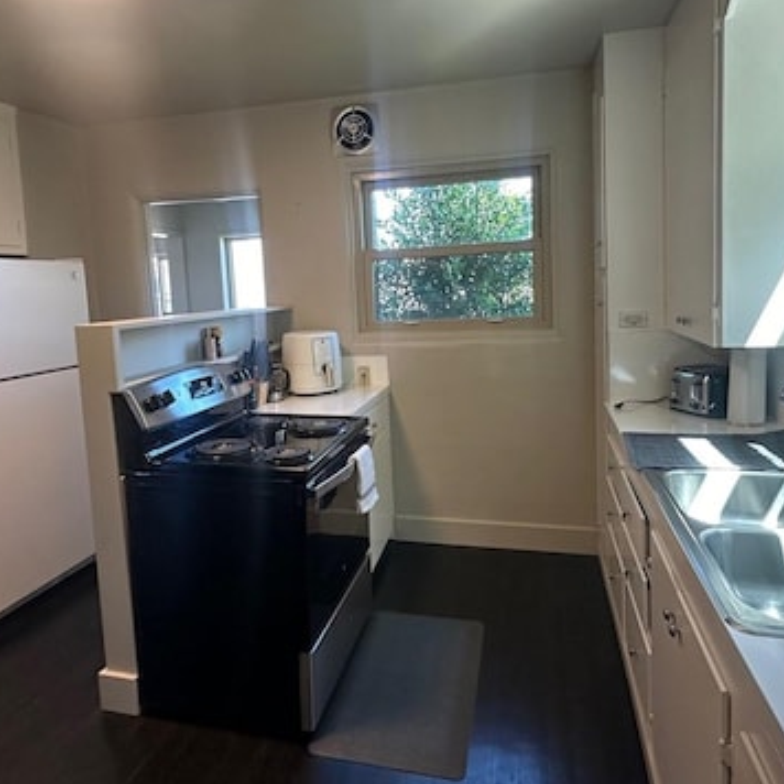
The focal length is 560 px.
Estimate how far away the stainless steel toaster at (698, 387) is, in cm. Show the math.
Edges: (669, 392), (727, 391)
Actual size ~ 22.8 cm
Apparent size = sqrt((727 - 669)**2 + (392 - 391)**2) = 58 px
Distance from the camera = focal length * actual size / apparent size = 560 * 22.8 / 58 = 220.1 cm
